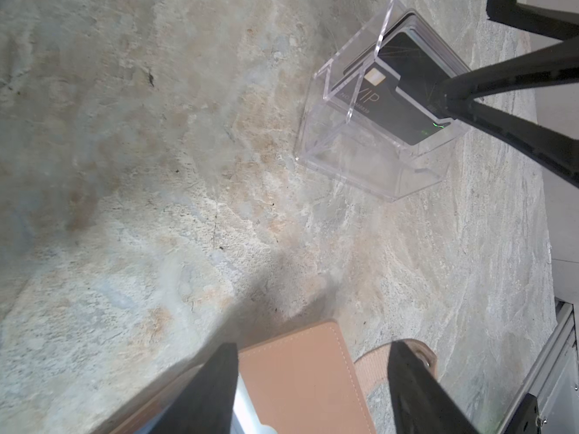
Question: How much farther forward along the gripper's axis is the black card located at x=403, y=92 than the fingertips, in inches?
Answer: 4.6 in

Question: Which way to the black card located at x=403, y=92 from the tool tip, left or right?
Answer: right

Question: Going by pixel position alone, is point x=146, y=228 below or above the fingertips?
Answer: above

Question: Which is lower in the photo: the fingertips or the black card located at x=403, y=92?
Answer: the fingertips

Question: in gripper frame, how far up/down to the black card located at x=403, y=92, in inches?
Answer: 2.2 in up

